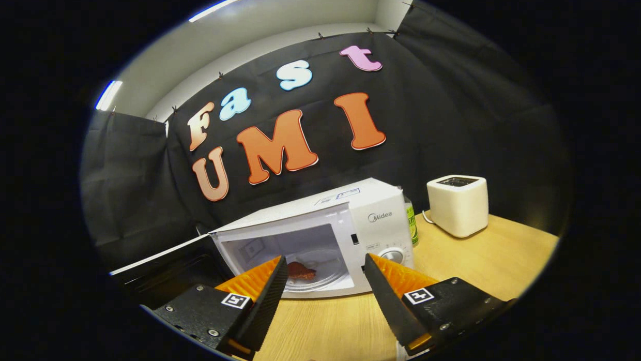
[request] Depth of the spot at <421, 200> from the viewer?
[reply] 24.6 inches
[request] The spot at <238, 138> vs the spot at <232, 281>: how much deeper into the scene is the first?
[reply] 25.7 inches
[request] Work out how far the spot at <357, 89> is from the camera's viewpoint.
[reply] 24.9 inches
[request] Need depth of the spot at <384, 281> from the camera.
[reply] 3.5 inches
